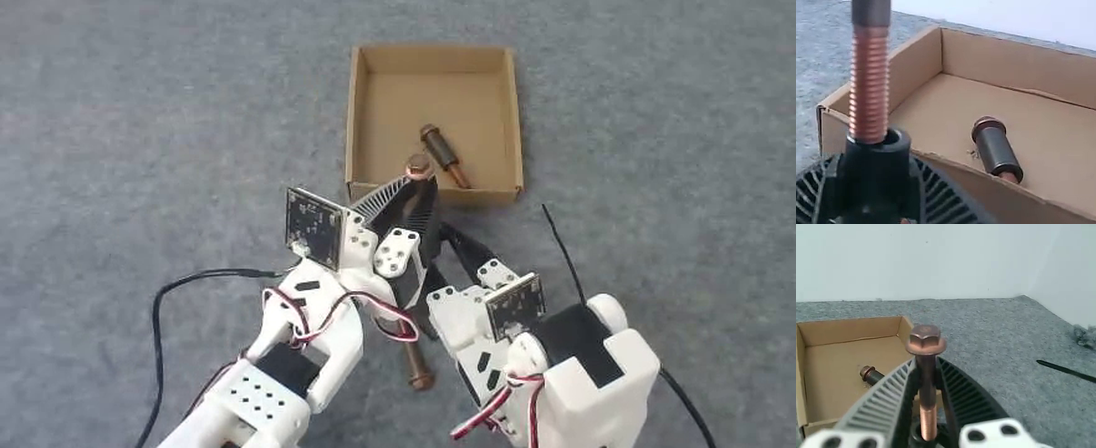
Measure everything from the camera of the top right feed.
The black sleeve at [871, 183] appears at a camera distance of 11 cm.
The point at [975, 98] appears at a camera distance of 32 cm.
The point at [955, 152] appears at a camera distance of 26 cm.
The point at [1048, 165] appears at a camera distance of 25 cm.
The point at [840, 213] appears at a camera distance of 11 cm.
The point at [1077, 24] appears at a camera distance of 41 cm.
